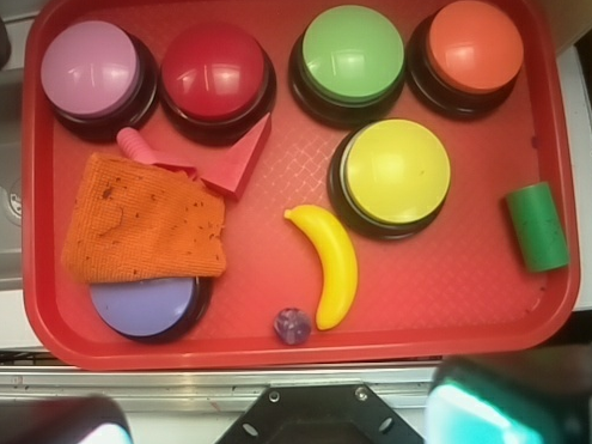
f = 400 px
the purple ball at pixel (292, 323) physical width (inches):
1
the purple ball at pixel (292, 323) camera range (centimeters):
27
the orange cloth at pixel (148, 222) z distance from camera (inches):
9
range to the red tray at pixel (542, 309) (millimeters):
289
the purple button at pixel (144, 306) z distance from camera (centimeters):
26
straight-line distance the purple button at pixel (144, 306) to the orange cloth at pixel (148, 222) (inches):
2
